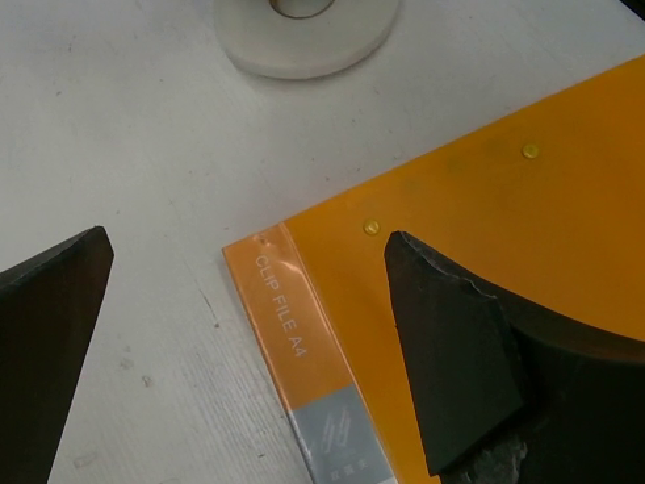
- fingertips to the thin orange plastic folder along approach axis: 2.7 inches
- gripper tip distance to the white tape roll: 7.4 inches
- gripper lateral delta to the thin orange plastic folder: right by 5.7 inches
